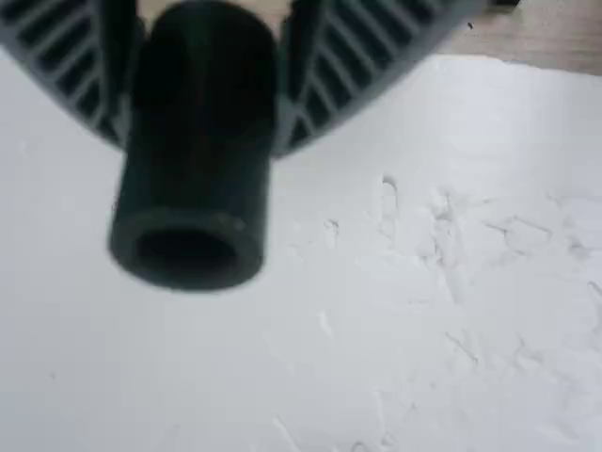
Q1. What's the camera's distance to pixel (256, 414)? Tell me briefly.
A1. Somewhere near 0.269 m.

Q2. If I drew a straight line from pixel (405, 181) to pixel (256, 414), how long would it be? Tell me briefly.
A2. Around 0.173 m.

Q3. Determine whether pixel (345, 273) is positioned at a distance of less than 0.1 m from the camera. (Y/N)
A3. N

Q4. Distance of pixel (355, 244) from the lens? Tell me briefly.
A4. Close to 0.259 m.

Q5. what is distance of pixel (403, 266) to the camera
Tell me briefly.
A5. About 0.261 m.

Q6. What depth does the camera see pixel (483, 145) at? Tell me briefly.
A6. 0.253 m.

